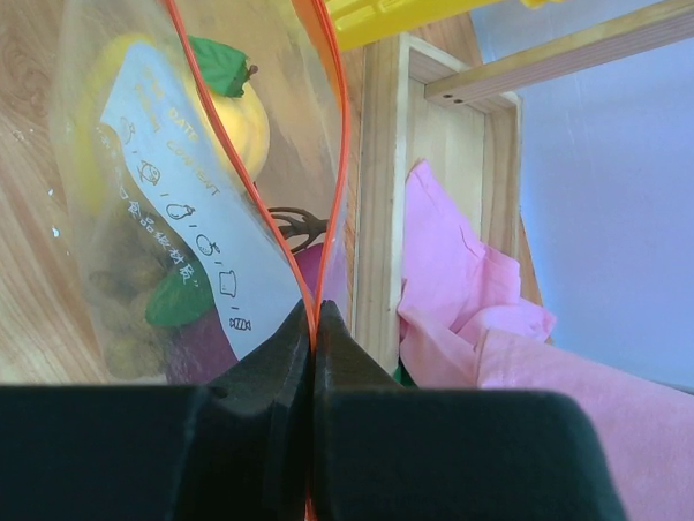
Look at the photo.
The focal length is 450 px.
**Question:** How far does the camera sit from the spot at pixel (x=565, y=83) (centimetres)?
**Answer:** 58.3 cm from the camera.

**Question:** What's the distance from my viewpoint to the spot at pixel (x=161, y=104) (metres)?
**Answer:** About 0.155 m from the camera.

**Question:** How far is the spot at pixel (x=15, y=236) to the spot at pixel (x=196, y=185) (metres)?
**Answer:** It's about 0.197 m.

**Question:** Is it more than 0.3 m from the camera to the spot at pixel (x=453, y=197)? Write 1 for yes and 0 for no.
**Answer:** 1

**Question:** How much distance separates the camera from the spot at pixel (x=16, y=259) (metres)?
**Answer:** It's about 0.274 m away.

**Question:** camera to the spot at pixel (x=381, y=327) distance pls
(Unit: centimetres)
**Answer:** It's about 42.9 cm away.

